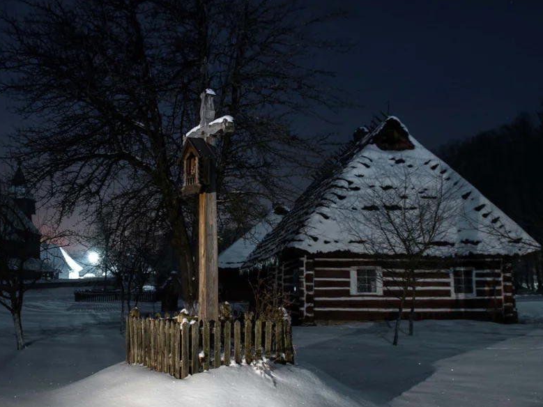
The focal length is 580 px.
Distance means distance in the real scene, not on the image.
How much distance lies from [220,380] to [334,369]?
507 cm

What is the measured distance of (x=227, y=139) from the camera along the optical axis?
48.0 feet

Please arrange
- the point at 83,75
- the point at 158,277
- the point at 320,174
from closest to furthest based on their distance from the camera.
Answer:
1. the point at 83,75
2. the point at 320,174
3. the point at 158,277

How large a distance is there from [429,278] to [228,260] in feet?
43.8

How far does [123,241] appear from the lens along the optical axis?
14.9 meters

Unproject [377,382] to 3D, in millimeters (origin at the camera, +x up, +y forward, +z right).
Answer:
(-3322, 10861, 1960)

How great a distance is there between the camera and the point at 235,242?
3349 centimetres

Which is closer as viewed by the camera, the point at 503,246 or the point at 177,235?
the point at 177,235

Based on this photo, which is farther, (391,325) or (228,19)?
(391,325)

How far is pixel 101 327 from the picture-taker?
74.5ft

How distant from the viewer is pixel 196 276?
14474 millimetres

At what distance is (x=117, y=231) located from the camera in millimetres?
14939

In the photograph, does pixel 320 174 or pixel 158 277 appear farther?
pixel 158 277

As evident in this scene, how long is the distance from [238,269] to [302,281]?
11814mm

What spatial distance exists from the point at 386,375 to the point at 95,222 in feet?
26.5

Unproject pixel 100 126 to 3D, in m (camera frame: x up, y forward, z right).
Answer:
(1.89, 13.91, -4.20)

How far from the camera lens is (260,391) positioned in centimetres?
763

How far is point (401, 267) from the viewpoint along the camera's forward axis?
18.4 meters

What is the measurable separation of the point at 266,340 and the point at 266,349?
0.13 metres

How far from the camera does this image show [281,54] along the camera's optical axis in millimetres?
14493

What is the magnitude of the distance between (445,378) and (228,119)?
251 inches

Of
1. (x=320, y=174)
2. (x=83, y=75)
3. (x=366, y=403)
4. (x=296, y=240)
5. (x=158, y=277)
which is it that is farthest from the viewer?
(x=158, y=277)

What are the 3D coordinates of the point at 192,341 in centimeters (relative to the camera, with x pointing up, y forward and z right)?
(-193, 797, -111)
